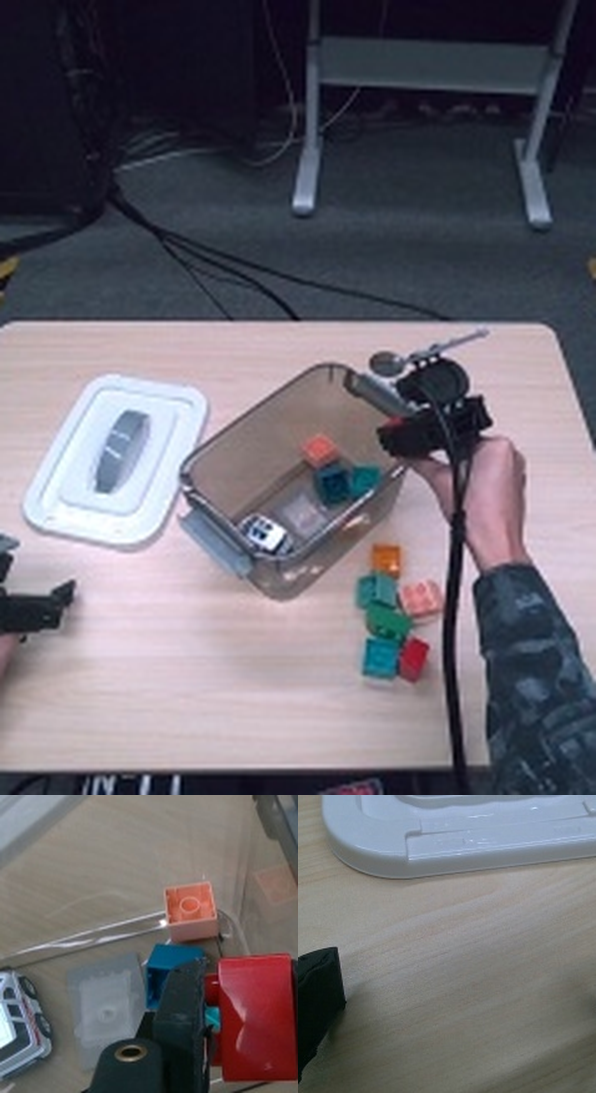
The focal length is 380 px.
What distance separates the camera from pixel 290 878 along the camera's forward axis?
5.97 inches

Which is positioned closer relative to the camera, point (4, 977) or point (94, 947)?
point (4, 977)

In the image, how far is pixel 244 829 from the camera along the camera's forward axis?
0.193 m

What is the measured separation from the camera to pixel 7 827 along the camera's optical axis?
33.7cm

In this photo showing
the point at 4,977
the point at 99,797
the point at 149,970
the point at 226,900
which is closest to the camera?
the point at 149,970

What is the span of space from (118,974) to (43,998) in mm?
53

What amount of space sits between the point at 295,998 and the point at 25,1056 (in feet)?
0.611

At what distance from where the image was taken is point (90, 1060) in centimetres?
24.5

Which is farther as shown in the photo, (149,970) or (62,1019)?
(62,1019)

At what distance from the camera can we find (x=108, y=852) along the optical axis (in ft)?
1.021

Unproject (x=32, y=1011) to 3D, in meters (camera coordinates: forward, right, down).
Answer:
(0.250, -0.070, 0.042)

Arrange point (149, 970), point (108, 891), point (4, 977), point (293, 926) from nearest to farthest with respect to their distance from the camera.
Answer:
point (293, 926), point (149, 970), point (4, 977), point (108, 891)

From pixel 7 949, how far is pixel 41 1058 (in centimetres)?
8.7

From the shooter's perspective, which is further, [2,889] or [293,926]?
[2,889]

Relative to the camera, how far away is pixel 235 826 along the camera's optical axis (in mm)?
201

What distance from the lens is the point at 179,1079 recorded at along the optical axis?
77mm

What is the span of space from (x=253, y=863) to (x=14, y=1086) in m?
0.196

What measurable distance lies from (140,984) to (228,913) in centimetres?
7.9

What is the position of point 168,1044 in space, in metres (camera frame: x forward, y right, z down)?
(0.077, 0.004, 0.020)

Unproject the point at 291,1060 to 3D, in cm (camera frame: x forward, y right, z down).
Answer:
(8.9, 3.5, 2.9)

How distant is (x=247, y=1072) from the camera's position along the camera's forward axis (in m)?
0.092

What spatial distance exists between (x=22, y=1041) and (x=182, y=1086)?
170 mm

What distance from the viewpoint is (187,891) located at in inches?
10.04
